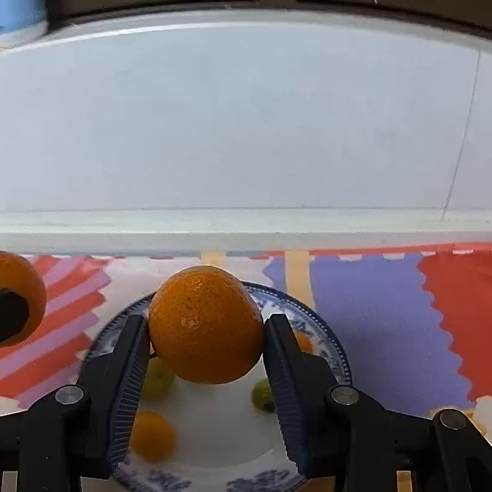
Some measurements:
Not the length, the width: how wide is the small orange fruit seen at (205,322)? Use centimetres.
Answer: About 3.4 cm across.
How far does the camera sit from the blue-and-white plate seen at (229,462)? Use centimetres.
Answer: The depth is 22.2 cm.
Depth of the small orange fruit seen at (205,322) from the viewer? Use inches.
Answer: It's roughly 4.3 in from the lens.
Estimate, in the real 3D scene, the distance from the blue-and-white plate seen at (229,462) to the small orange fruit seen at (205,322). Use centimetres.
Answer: About 17.9 cm.
